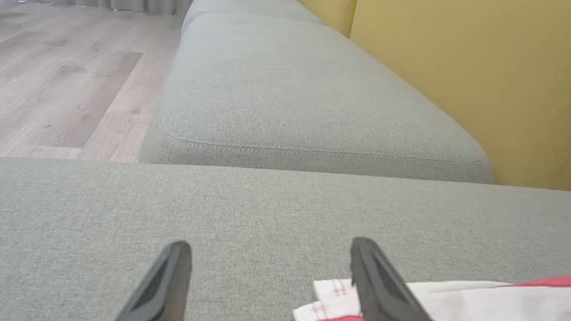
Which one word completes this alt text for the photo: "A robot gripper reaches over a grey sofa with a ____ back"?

Yellow

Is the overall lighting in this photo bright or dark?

Bright

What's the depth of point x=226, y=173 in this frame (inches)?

About 17 in.

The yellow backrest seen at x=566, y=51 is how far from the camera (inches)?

About 25 in.

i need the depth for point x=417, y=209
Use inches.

About 15 in.

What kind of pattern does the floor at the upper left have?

Wood-grain planks

